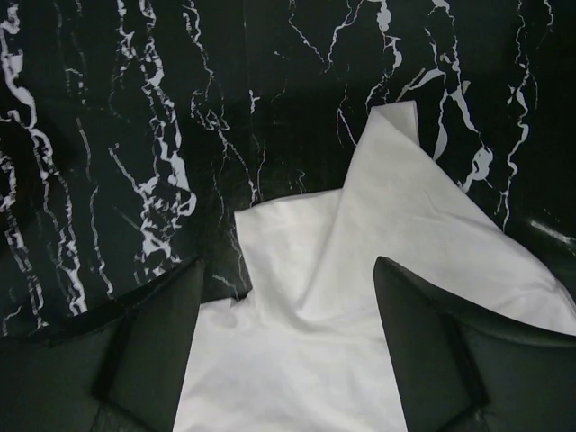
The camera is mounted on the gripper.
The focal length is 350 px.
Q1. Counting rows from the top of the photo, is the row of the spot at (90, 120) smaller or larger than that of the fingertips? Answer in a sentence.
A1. The row number is smaller for the spot at (90, 120).

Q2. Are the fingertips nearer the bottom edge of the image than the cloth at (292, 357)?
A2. No.

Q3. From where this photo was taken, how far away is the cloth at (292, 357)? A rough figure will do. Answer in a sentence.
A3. Along the camera's viewing axis, the cloth is 11 inches out.

